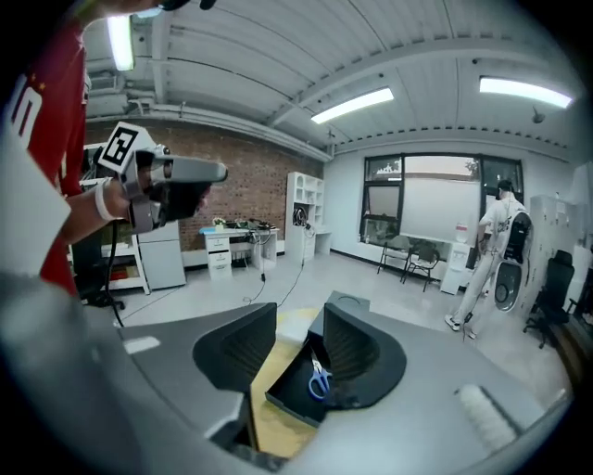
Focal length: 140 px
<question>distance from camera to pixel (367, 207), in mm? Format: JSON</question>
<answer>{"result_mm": 3043}</answer>
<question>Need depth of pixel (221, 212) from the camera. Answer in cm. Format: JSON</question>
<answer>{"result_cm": 219.2}</answer>
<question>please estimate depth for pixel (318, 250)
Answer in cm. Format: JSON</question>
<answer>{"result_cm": 339.6}</answer>
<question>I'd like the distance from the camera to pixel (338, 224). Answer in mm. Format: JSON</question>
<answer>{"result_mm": 3420}</answer>
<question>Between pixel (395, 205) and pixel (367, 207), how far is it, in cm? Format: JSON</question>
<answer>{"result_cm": 63.8}</answer>
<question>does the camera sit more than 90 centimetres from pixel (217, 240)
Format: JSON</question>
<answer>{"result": true}</answer>
